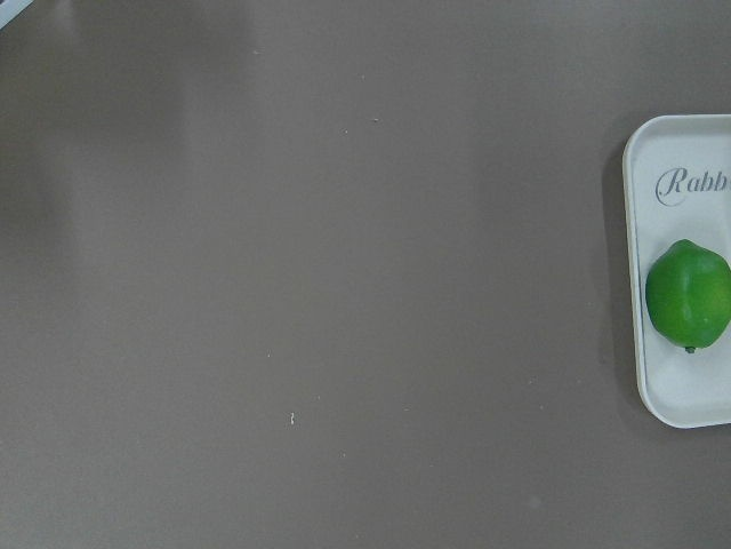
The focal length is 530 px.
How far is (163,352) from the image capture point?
341 mm

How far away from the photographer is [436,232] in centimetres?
36.5

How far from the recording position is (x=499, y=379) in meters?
0.369

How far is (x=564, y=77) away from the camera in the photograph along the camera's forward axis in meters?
0.379

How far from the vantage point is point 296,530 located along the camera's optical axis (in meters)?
0.350

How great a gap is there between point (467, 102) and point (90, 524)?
0.371 m

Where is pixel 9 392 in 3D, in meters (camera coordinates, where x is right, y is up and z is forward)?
(-0.222, -0.072, 0.329)

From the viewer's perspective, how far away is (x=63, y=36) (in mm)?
337

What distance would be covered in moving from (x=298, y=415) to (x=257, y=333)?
0.061 metres

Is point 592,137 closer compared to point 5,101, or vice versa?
point 5,101

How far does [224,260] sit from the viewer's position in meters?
0.347

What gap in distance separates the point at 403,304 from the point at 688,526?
0.875 ft

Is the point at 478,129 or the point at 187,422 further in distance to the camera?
the point at 478,129

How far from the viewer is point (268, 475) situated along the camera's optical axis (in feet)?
1.143

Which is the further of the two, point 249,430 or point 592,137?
point 592,137

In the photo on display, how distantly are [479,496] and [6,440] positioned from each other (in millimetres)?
308

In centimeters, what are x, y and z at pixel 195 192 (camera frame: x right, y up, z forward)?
(-11.1, 5.5, 34.6)

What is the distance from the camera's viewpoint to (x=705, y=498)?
38.7 centimetres

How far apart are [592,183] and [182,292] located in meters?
0.293

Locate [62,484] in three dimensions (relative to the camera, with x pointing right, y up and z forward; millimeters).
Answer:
(-191, -130, 332)

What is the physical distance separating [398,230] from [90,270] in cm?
20.0
